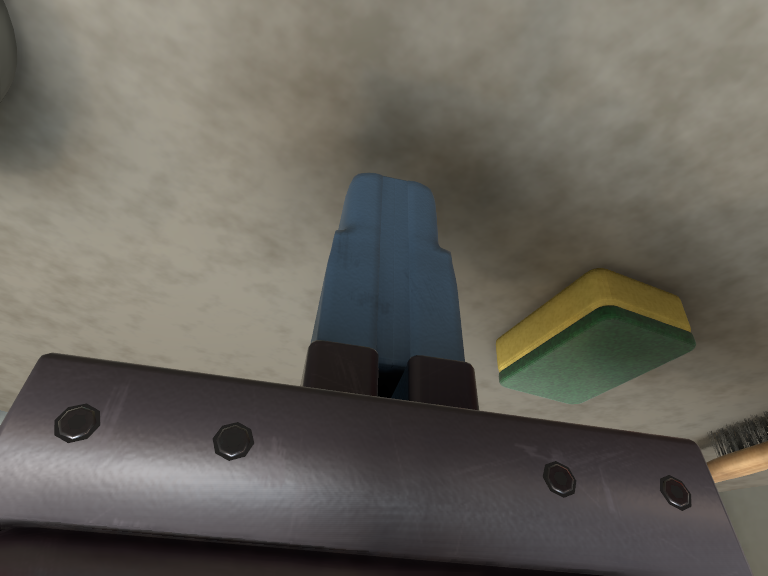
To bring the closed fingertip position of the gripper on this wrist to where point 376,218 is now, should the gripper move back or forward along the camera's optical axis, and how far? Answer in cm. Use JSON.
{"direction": "back", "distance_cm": 2.6}

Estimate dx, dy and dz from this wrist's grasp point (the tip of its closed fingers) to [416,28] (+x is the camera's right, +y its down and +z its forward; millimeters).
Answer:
(12, -72, 34)

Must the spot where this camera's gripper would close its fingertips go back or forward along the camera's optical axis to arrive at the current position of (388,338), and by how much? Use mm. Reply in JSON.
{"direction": "back", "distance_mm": 45}

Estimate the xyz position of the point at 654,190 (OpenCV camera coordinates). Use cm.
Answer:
(11.8, -4.3, 21.6)

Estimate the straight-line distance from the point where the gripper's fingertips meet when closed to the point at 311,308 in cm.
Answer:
18.4

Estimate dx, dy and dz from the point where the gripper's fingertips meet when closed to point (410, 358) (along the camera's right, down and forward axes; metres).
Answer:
(0.006, 0.026, -0.048)

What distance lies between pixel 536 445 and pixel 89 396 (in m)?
0.059

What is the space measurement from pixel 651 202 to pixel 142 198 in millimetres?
235

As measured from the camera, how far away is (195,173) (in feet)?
0.728

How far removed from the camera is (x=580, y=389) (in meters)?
0.308

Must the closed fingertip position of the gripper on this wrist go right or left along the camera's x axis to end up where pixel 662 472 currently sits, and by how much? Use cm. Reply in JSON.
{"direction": "right", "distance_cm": 4.2}

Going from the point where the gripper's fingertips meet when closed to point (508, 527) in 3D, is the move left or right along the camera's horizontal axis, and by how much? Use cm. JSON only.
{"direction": "right", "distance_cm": 1.7}

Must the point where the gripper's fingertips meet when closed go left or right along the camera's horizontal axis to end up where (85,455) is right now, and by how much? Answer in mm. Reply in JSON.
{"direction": "left", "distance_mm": 32}

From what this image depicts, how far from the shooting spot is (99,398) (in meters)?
0.060

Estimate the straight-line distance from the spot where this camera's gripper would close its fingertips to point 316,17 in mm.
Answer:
85

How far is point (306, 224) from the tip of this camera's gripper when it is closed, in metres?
0.122

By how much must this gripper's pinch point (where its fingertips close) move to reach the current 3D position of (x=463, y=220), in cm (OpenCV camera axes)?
(4.0, -1.8, 10.7)

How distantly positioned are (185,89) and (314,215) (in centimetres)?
7.8

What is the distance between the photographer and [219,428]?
6.1 cm

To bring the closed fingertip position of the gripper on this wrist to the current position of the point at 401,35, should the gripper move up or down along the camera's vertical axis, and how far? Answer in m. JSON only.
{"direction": "up", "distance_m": 0.071}
